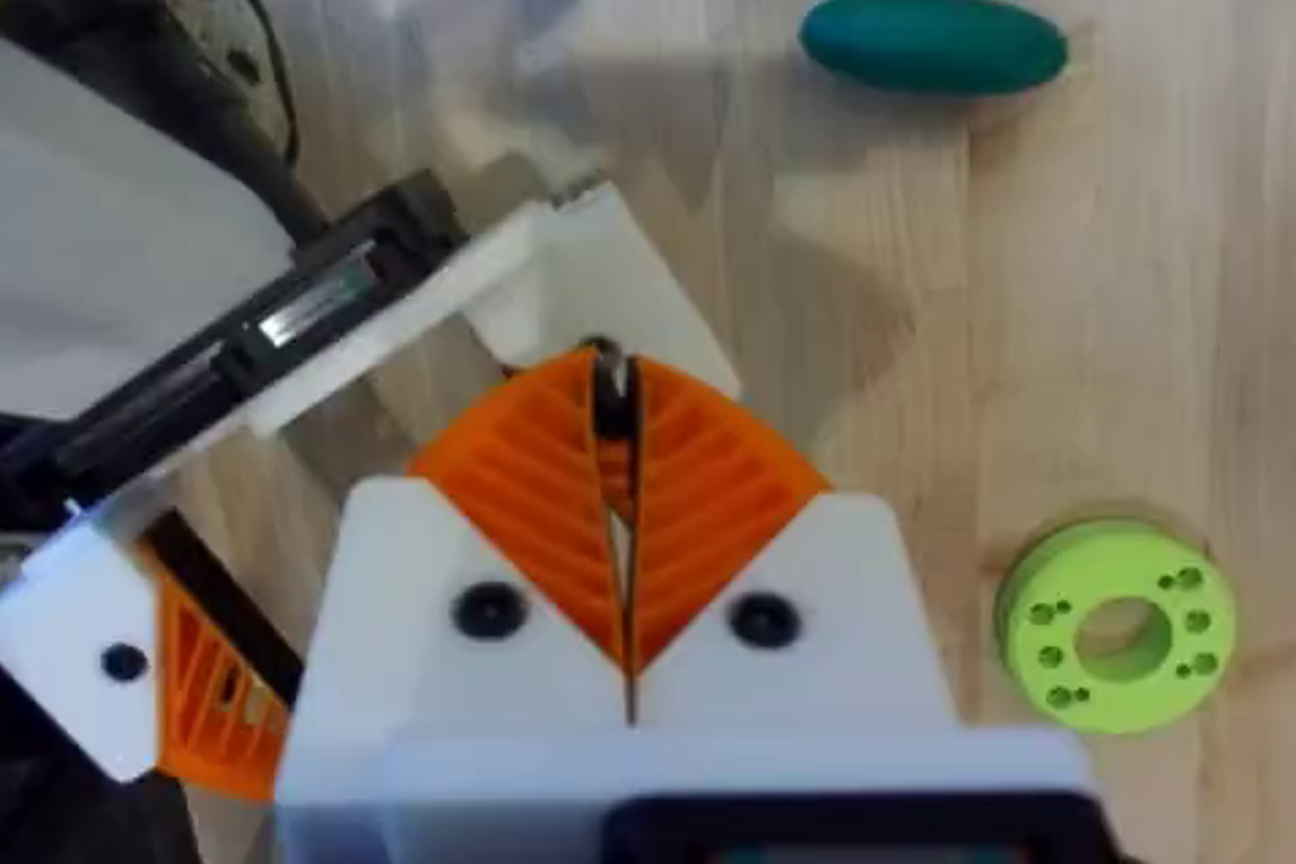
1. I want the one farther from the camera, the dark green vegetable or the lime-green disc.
lime-green disc
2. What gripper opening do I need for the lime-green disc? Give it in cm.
9.1
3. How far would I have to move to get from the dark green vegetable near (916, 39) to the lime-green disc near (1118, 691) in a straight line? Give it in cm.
26.9
